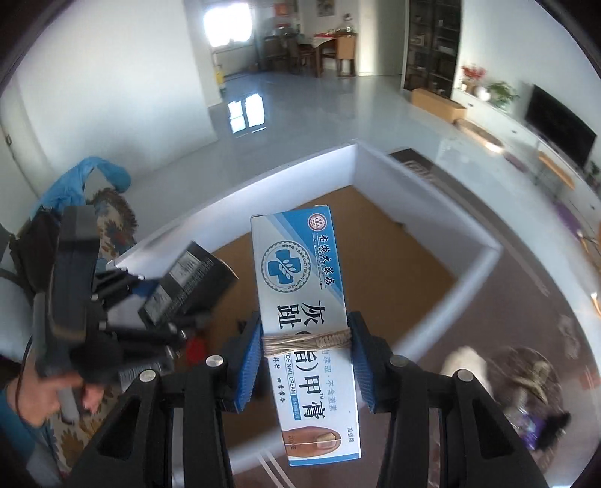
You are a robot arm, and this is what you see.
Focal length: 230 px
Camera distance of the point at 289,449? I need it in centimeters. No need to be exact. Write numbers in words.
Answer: Nine centimetres
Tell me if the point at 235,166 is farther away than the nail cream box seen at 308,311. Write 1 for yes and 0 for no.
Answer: 1
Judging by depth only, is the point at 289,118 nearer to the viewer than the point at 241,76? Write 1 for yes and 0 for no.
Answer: 1
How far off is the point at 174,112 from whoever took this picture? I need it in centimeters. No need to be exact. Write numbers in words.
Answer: One hundred thirty-four centimetres
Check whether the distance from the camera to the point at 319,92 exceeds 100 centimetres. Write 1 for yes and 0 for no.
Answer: 1
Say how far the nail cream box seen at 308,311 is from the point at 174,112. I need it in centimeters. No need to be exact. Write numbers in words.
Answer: One hundred ninety-nine centimetres
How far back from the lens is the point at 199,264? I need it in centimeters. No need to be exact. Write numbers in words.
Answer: Twenty centimetres
